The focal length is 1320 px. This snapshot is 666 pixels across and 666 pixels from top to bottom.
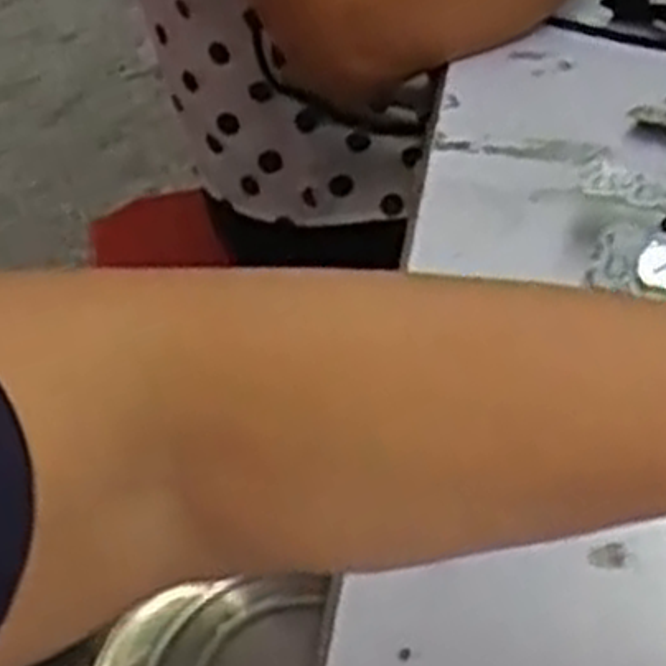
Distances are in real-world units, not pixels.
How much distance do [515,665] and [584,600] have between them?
0.103 feet

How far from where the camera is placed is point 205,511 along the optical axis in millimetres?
287

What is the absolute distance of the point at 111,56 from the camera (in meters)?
2.421

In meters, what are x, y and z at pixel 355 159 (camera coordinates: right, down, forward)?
(0.015, -0.113, 0.854)

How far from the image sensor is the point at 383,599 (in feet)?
1.353

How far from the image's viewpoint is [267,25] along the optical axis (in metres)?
0.801

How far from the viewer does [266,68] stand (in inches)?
32.48

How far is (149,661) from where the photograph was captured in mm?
812

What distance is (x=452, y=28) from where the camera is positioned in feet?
2.239

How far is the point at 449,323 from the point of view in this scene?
30.4cm

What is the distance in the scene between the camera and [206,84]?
33.66 inches

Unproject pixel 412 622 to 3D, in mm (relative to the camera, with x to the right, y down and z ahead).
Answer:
(24, 86, 407)

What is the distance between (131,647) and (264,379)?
0.558 m

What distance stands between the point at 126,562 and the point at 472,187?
0.334 meters

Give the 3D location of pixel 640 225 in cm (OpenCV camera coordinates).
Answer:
(12.4, -4.4, 52.7)
